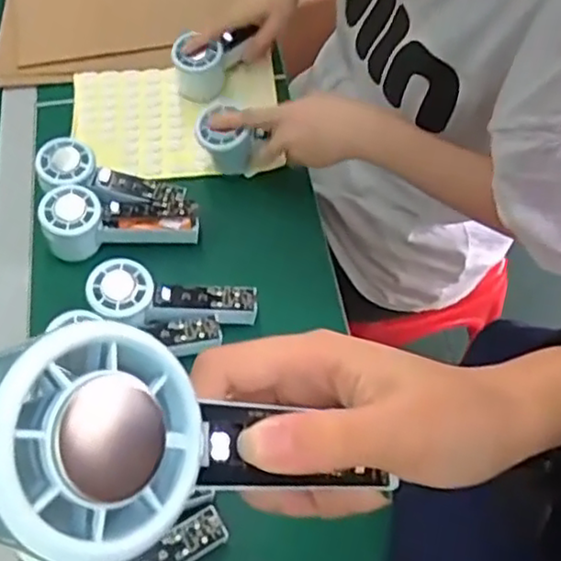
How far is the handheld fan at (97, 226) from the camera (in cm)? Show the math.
Opposite edges: (38, 223), (199, 223)
True span ≈ 15.8 cm
Span in pixels = 199 - 38 = 161 px
Focal length ≈ 670 px
Distance = focal length · true span / span in pixels = 670 · 15.8 / 161 = 65.8 cm
